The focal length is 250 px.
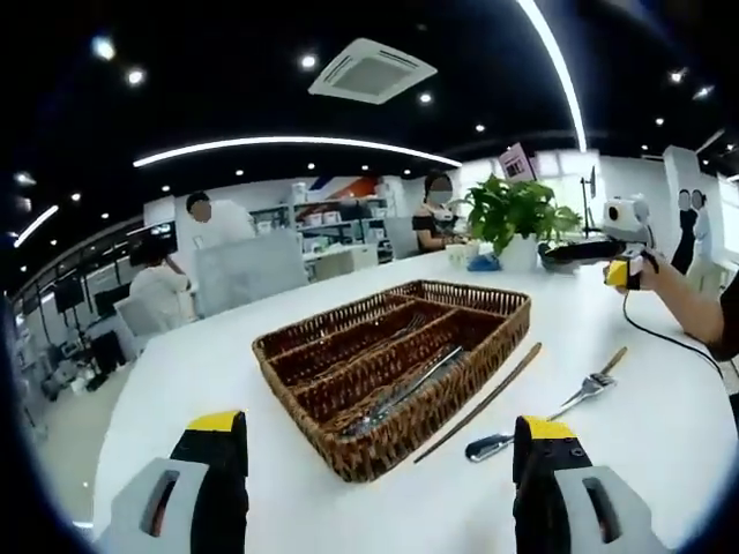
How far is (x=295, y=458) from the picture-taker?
16.8 centimetres

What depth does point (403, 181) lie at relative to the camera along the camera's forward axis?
5240 mm

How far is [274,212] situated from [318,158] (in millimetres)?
1373

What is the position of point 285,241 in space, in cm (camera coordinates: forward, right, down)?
(95.0, -40.9, -24.4)

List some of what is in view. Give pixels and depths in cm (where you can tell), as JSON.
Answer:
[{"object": "long brown stick", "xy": [485, 403], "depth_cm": 20.6}, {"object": "wicker tray", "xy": [479, 302], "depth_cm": 40.4}, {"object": "fork", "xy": [587, 387]}, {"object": "potted plant", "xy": [514, 219], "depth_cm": 59.8}, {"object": "tabletop", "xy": [208, 358], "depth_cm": 37.9}]

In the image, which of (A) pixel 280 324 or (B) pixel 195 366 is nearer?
(B) pixel 195 366

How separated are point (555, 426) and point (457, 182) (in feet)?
19.076

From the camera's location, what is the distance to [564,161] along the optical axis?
311.9cm

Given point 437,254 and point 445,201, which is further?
point 445,201

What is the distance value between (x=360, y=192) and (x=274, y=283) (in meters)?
4.549

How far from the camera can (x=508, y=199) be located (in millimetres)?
599

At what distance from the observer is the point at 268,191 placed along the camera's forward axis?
3931 mm

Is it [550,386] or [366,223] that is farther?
[366,223]

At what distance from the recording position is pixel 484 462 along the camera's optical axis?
0.458 ft

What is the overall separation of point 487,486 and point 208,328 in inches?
28.90

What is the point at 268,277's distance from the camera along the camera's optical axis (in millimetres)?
910

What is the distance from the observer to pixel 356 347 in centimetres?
32.6

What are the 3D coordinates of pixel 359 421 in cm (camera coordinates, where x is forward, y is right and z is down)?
(20.7, -2.2, 11.4)
